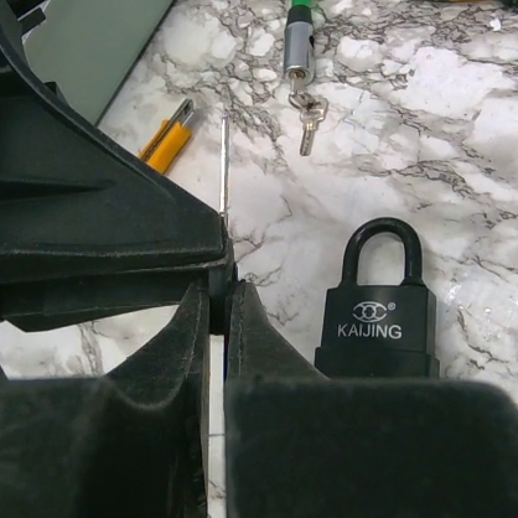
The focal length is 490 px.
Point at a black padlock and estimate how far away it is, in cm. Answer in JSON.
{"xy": [377, 333], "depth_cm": 22.5}
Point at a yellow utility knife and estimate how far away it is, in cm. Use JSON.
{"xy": [167, 141], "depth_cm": 38.6}
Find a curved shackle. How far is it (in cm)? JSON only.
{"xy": [397, 227], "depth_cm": 25.0}
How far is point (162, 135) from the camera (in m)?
0.394
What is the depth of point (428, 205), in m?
0.259
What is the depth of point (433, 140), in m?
0.270
